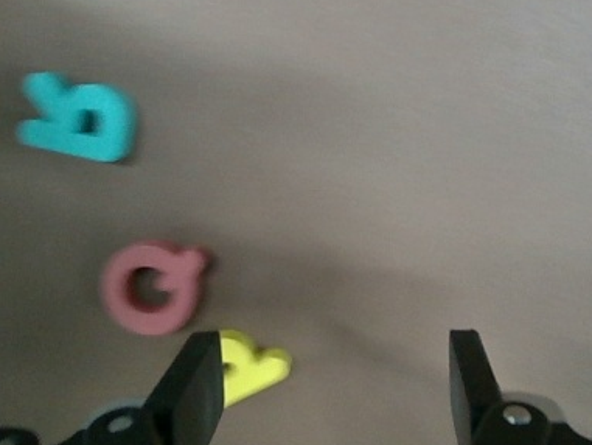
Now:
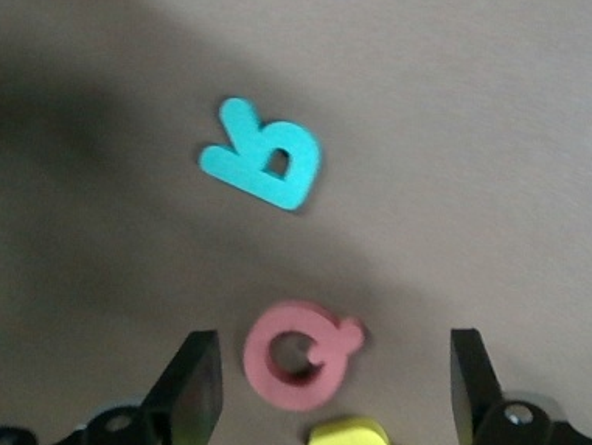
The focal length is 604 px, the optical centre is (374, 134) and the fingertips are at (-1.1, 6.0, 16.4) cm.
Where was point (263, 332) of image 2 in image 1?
[114, 272]
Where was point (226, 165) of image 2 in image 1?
[36, 132]
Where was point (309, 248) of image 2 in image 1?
[137, 192]
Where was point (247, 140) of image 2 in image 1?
[53, 107]
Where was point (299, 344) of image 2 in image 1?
[150, 277]
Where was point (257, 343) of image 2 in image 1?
[109, 282]
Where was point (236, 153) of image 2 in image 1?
[44, 120]
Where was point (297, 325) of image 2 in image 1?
[145, 262]
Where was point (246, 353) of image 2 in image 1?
[100, 292]
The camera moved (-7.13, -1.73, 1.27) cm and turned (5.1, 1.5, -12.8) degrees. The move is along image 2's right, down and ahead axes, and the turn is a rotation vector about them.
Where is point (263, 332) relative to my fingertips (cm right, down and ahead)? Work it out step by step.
In image 1: (114, 272)
Lens distortion: small
Without the rotation = (114, 272) rotated by (-5.1, -1.5, 12.8) degrees = (58, 266)
Shift in x = 58 − 263 = -205 px
Pixels from centre = 58 − 374 = -316 px
Depth = (focal length × move right − pixels from centre × move ahead) / shift = (604 × (-7.13) − (-316) × 1.27) / (-205) = (-4306.52 − (-401.32)) / (-205) = -3905.2 / (-205) = 19.0 cm
Right of the camera = (x − centre x) × depth / focal length = (263 − 374) × 19.0 / 604 = -3.5 cm
Down from the camera = (y − centre y) × depth / focal length = (332 − 134) × 19.0 / 604 = 6.2 cm
Offset = (right, down, depth) − fingertips = (-3.5, 6.2, 19.0) − (-1.1, 6.0, 16.4) = (-2.4, 0.2, 2.6) cm
Between the fingers? no
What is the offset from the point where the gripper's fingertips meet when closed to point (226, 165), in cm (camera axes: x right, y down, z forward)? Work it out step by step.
In image 1: (36, 132)
Lens distortion: small
Without the rotation = (36, 132) rotated by (-5.1, -1.5, 12.8) degrees = (19, 108)
Shift in x = 19 − 226 = -207 px
Pixels from centre = 19 − 374 = -355 px
Depth = (focal length × move right − pixels from centre × move ahead) / shift = (604 × (-7.13) − (-355) × 1.27) / (-207) = (-4306.52 − (-450.85)) / (-207) = -3855.67 / (-207) = 18.6 cm
Right of the camera = (x − centre x) × depth / focal length = (226 − 374) × 18.6 / 604 = -4.6 cm
Down from the camera = (y − centre y) × depth / focal length = (165 − 134) × 18.6 / 604 = 1.0 cm
Offset = (right, down, depth) − fingertips = (-4.6, 1.0, 18.6) − (-1.1, 6.0, 16.4) = (-3.5, -5.0, 2.2) cm
Between the fingers? no
